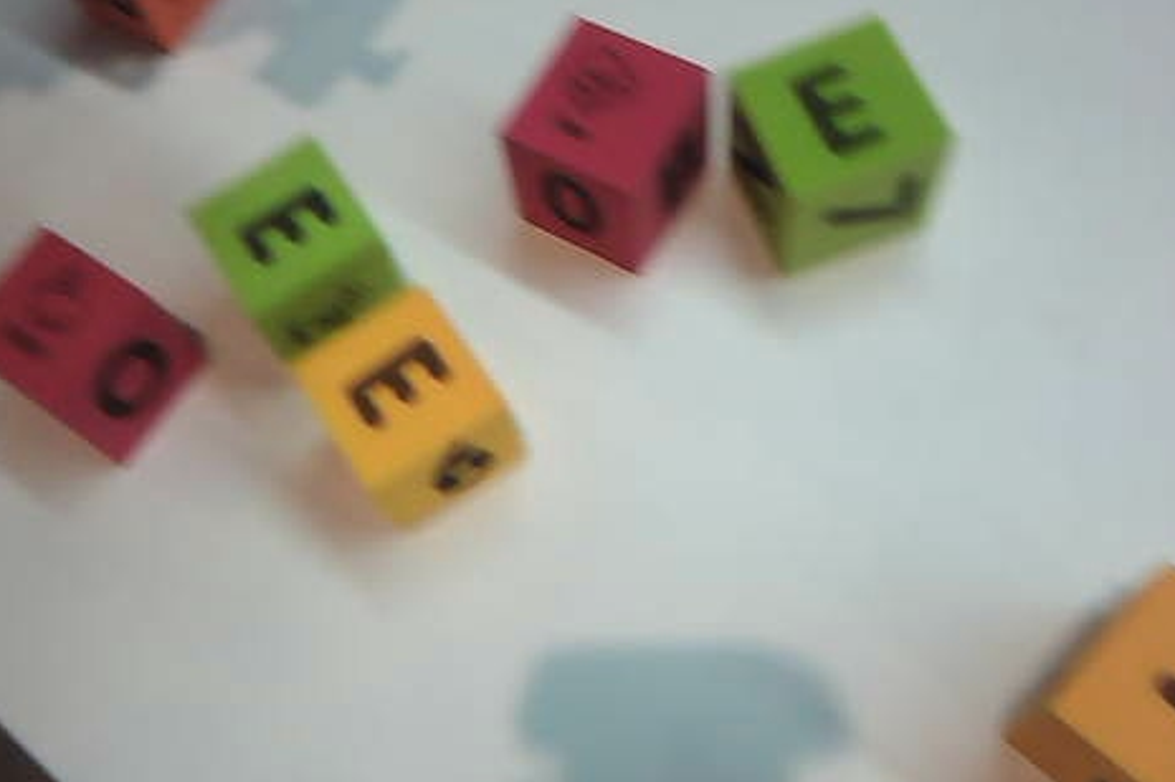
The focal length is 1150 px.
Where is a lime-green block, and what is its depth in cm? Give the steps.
Pixel: (289, 236)
Edges: (233, 287), (361, 209)
Span in pixels = √((361 - 233)² + (287 - 209)²) = 150 px
True span ≈ 4.8 cm
Depth = focal length × true span / span in pixels = 1150 × 4.8 / 150 = 36.8 cm
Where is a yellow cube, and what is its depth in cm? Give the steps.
Pixel: (401, 391)
Edges: (356, 323), (463, 489)
Span in pixels = √((463 - 356)² + (489 - 323)²) = 197 px
True span ≈ 6.3 cm
Depth = focal length × true span / span in pixels = 1150 × 6.3 / 197 = 36.8 cm
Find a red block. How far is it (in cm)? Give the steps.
Pixel: (64, 327)
Edges: (39, 402), (127, 282)
Span in pixels = √((127 - 39)² + (402 - 282)²) = 149 px
True span ≈ 4.9 cm
Depth = focal length × true span / span in pixels = 1150 × 4.9 / 149 = 37.8 cm
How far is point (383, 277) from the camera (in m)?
0.389
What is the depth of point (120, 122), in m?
0.471
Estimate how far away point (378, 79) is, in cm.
45.4
